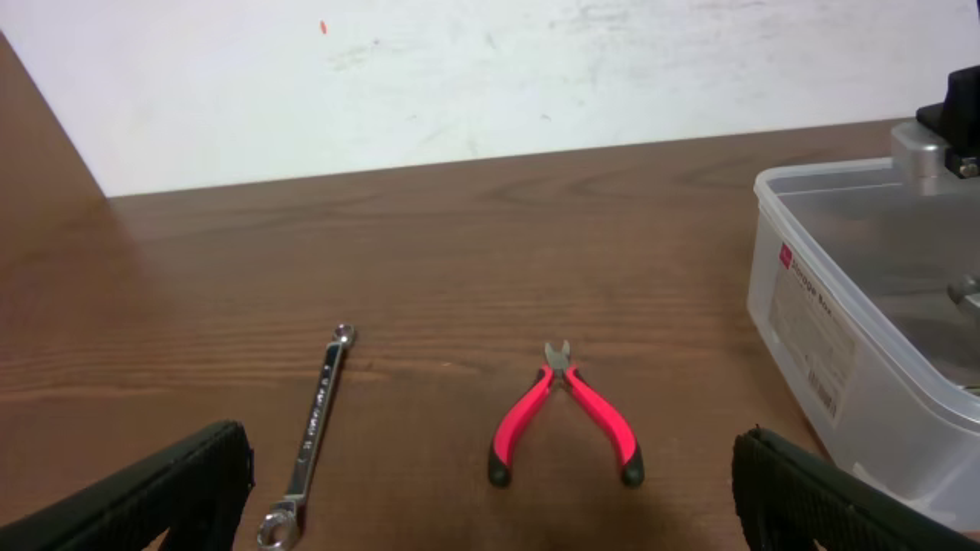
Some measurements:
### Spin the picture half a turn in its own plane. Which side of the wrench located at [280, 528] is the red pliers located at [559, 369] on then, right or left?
left

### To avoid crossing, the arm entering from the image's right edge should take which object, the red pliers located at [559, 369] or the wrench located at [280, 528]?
the red pliers

